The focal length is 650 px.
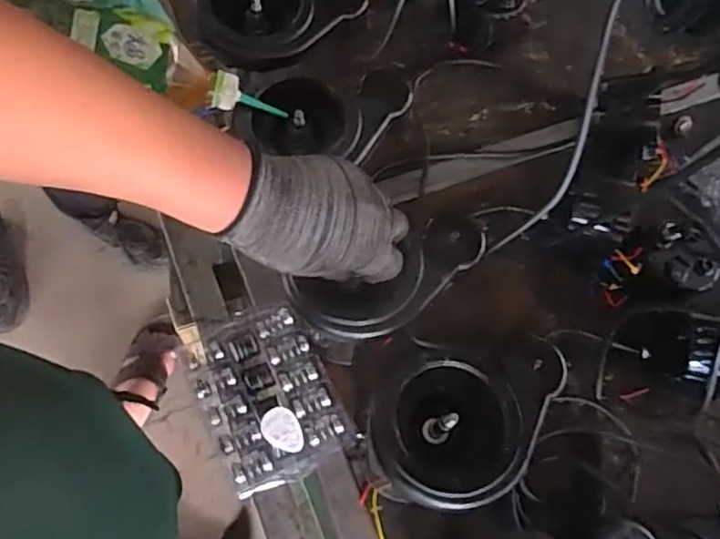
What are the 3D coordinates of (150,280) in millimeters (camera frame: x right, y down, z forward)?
(-503, 27, 1565)

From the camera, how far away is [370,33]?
864 mm

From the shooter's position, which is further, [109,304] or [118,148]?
[109,304]

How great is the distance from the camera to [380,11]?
2.877 feet

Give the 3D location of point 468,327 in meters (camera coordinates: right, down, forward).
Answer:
(0.121, 0.064, 0.722)

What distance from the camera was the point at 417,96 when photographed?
823 millimetres

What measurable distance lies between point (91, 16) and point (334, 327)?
0.996 feet

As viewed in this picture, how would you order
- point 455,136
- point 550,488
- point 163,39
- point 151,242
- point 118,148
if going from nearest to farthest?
point 118,148 → point 163,39 → point 550,488 → point 455,136 → point 151,242

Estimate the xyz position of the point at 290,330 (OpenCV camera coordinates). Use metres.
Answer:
(-0.073, 0.064, 0.680)

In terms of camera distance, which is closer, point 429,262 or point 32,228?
point 429,262

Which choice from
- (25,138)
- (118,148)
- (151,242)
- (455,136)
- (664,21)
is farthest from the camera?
(151,242)

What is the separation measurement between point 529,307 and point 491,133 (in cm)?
23.5

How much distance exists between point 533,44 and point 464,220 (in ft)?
1.422

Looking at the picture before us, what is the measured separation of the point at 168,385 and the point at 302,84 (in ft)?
3.237

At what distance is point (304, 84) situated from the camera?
0.597 metres

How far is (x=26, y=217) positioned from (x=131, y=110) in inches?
52.26

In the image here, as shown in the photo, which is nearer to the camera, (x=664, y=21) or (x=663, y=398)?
(x=664, y=21)

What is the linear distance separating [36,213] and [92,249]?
15.0 cm

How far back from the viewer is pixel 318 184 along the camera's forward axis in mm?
451

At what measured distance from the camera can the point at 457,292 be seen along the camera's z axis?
0.734 meters

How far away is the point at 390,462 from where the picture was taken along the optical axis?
1.633ft

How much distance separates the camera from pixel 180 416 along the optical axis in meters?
1.407

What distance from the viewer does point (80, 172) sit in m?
0.377
